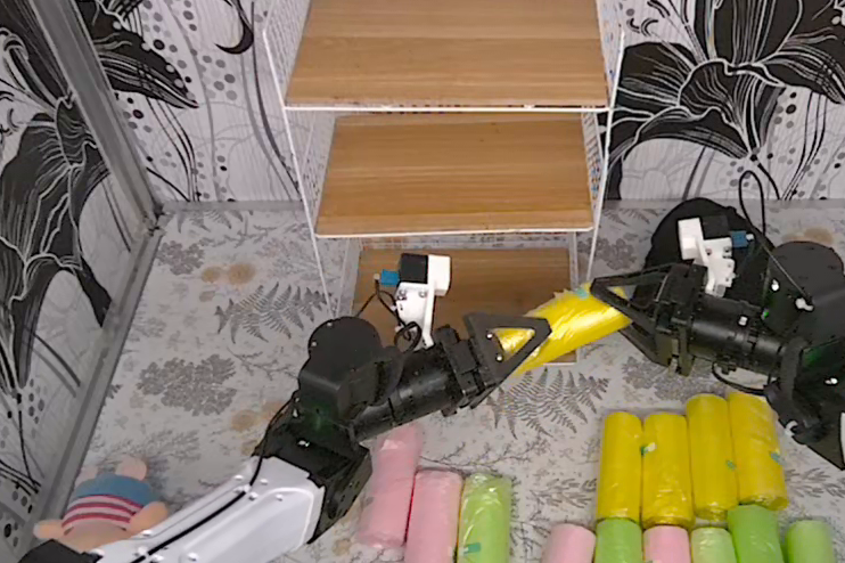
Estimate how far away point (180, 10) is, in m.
1.025
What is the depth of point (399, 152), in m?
0.944
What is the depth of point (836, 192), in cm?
126.5
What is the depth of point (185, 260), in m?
1.175
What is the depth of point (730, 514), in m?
0.908
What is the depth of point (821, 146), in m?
1.208
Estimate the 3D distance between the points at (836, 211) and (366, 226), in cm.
73.2
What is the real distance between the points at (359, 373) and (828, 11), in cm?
77.6
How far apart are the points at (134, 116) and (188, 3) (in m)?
0.211
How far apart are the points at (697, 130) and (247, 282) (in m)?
0.663
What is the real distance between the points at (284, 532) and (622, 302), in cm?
34.8
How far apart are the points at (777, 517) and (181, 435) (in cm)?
69.7
